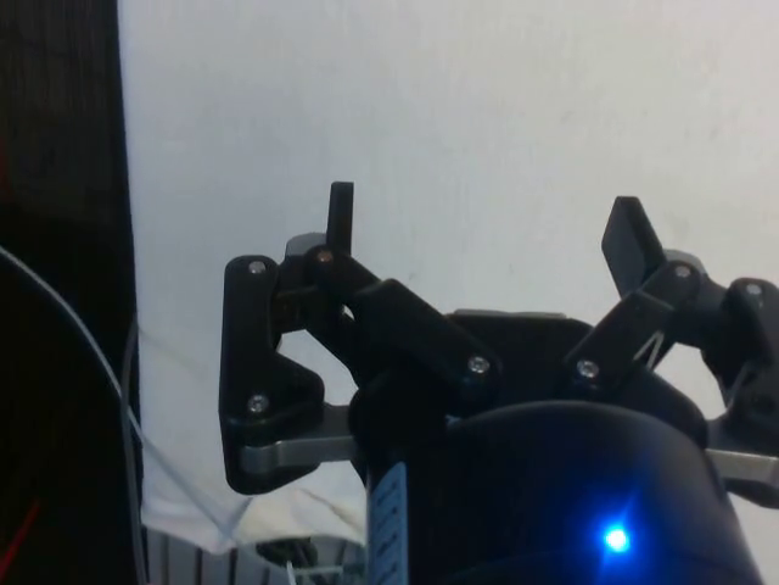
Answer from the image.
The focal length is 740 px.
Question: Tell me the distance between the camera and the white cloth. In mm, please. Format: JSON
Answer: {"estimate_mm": 524}

